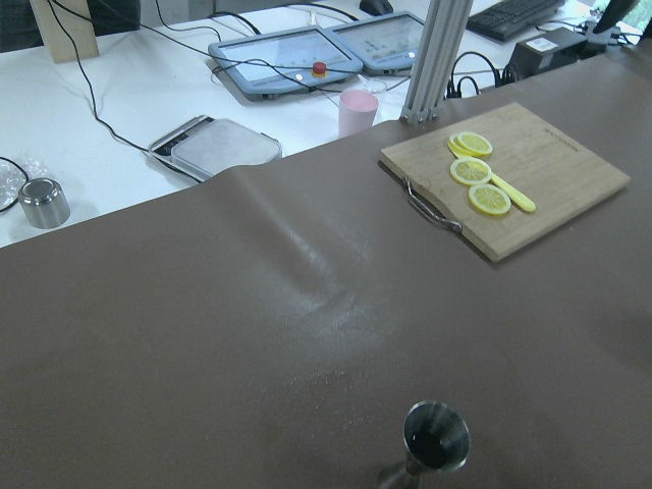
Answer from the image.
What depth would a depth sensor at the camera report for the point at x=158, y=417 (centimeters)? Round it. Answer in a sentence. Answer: In this image, the depth of the point at x=158, y=417 is roughly 43 cm.
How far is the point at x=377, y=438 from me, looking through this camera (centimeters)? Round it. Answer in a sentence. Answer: Relative to the camera, the point at x=377, y=438 sits at a depth of 44 cm.
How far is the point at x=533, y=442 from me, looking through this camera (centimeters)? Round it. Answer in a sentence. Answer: The estimated depth of the point at x=533, y=442 from the camera is 45 cm.
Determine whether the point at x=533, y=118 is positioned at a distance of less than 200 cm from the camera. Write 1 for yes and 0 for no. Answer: 1
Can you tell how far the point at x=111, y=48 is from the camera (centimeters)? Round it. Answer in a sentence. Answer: The point at x=111, y=48 appears at a camera distance of 108 cm.
